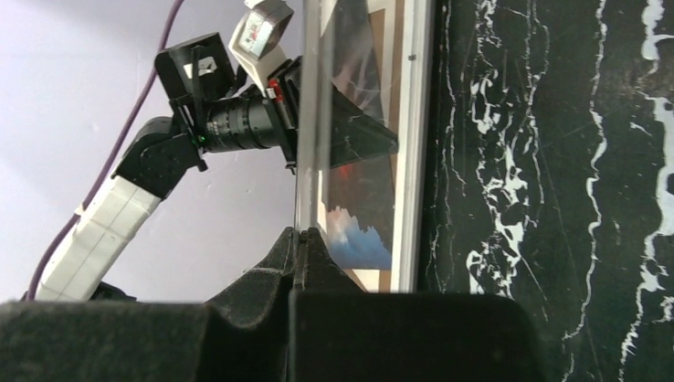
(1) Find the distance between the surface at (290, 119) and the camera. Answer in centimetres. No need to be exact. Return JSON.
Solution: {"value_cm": 36}
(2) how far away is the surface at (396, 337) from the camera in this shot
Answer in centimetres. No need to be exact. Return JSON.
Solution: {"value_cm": 3}
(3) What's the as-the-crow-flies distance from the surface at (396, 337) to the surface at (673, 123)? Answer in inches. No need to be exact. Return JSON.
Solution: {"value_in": 8}
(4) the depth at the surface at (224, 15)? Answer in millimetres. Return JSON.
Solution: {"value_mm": 766}
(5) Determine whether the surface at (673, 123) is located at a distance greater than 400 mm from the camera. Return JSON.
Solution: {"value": false}
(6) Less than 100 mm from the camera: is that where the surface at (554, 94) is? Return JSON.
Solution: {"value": false}
